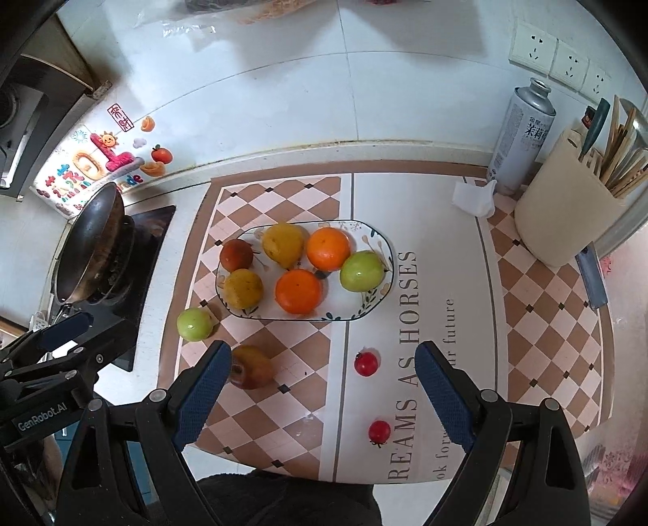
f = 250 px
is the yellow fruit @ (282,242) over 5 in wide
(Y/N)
N
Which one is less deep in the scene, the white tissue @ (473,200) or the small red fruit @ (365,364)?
small red fruit
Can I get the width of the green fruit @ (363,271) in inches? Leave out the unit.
2.3
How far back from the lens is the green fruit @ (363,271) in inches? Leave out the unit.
12.6
